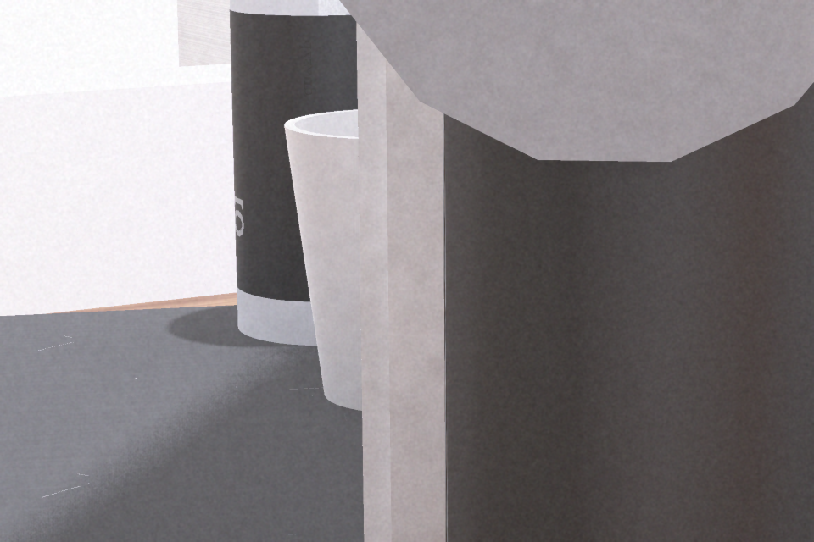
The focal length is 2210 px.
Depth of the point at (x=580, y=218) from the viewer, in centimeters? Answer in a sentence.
Its depth is about 30.4 centimeters.

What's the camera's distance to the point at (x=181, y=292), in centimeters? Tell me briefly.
Estimated at 278.4 centimeters.

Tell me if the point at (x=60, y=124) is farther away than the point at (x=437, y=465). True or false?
true

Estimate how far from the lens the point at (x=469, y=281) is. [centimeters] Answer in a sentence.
The depth is 32.0 centimeters.

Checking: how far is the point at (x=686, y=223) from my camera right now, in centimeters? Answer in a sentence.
The camera is 30.2 centimeters from the point at (x=686, y=223).

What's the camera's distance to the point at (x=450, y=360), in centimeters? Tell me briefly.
Depth: 32.8 centimeters.

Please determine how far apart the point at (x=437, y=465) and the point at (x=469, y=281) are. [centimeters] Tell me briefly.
approx 14.9 centimeters

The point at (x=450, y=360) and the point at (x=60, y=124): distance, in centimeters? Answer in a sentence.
It's about 239.1 centimeters.

